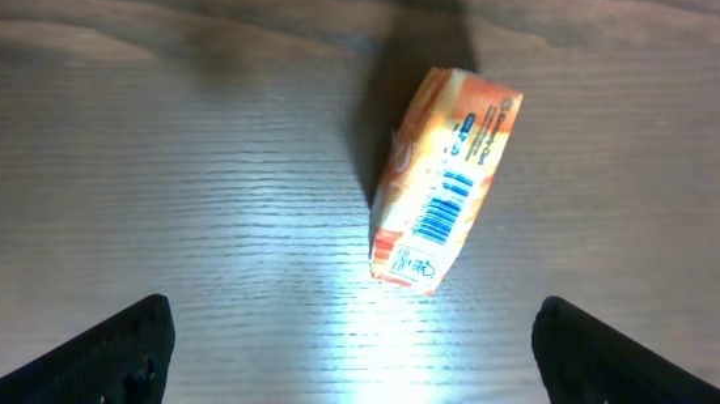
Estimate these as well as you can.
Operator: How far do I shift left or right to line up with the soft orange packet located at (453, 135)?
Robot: Something like 33 millimetres to the right.
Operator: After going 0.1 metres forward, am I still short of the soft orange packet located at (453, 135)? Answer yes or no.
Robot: no
